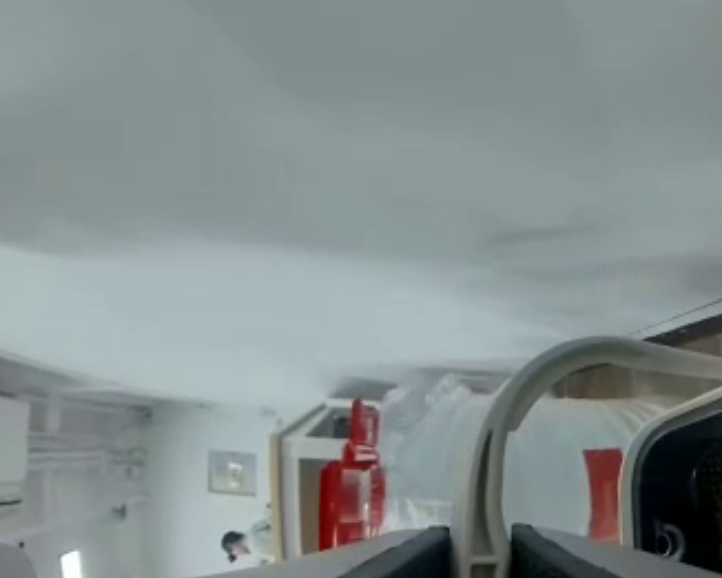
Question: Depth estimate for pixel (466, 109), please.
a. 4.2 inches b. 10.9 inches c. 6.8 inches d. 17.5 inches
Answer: c. 6.8 inches

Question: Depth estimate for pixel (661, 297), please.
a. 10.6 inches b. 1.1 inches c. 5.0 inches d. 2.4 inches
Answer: a. 10.6 inches

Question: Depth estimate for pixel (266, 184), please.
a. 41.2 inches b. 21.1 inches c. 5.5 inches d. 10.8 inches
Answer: d. 10.8 inches

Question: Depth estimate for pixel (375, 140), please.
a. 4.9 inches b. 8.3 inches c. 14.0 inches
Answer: b. 8.3 inches

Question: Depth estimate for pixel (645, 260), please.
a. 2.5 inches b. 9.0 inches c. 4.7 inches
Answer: b. 9.0 inches

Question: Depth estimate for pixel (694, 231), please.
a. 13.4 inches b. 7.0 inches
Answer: b. 7.0 inches

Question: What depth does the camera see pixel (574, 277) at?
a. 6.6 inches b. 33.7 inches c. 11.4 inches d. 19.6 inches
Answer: c. 11.4 inches

